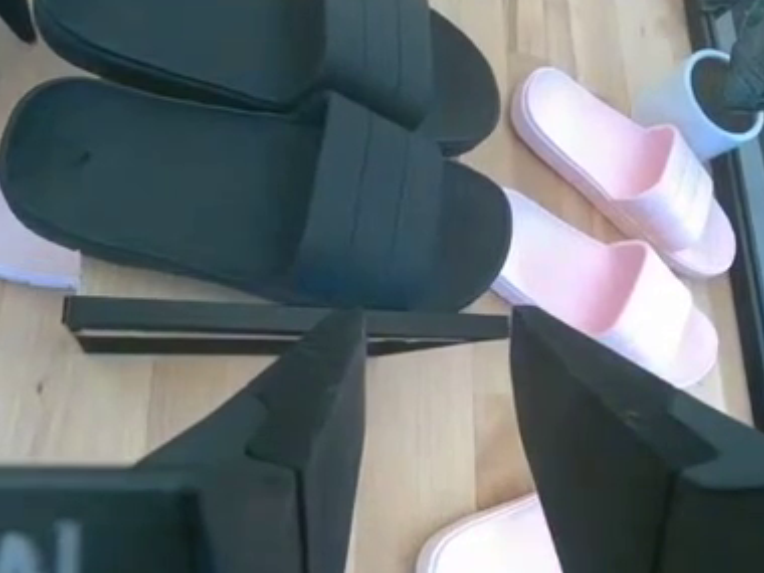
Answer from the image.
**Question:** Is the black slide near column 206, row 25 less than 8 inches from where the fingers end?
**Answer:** no

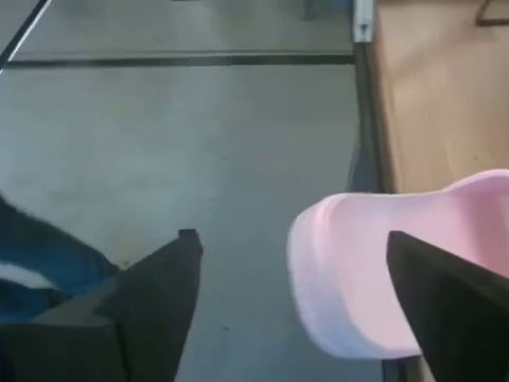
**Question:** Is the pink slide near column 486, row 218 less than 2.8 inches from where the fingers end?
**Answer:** no

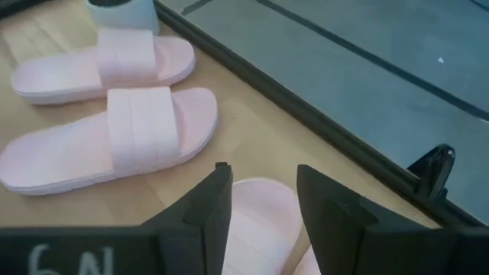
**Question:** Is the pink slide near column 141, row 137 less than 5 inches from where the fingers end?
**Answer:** no

